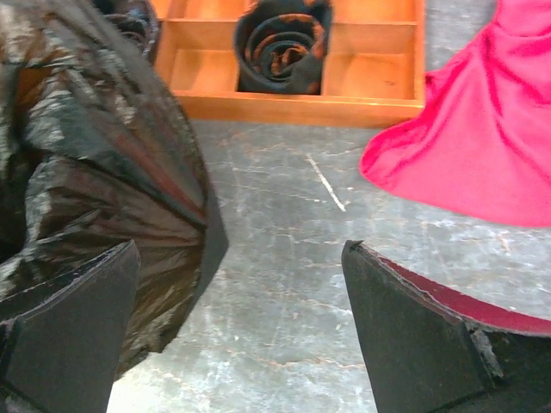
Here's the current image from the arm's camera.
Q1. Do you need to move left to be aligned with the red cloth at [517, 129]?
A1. No

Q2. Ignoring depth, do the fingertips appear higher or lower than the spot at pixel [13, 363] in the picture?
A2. In the picture, the fingertips appear higher than the spot at pixel [13, 363].

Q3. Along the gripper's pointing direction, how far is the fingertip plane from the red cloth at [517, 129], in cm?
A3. 19.1 cm from the fingertips.

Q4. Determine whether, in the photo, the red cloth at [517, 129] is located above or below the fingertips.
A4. In the photo, the red cloth at [517, 129] is above the fingertips.

